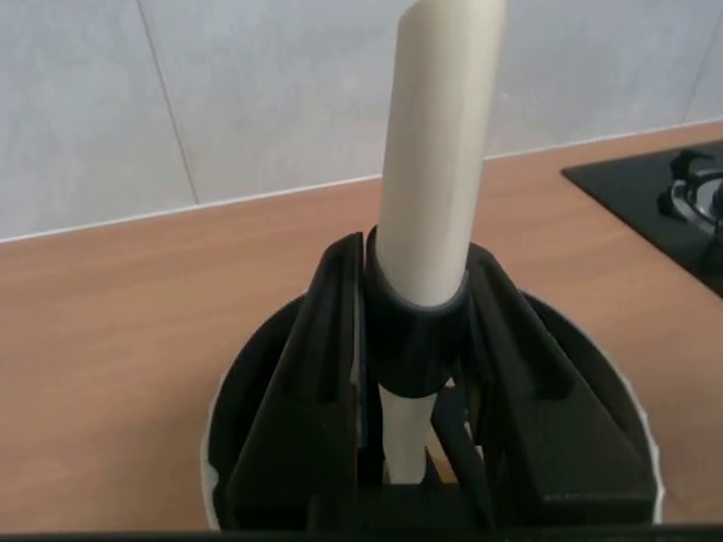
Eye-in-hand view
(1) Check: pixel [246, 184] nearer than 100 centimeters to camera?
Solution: yes
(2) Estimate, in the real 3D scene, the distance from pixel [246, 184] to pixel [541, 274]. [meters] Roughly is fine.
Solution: 0.37 meters
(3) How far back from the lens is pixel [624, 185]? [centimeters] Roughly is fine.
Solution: 63 centimeters
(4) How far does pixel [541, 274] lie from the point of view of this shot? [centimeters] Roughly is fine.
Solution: 50 centimeters
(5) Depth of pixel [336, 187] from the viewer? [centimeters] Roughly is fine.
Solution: 66 centimeters
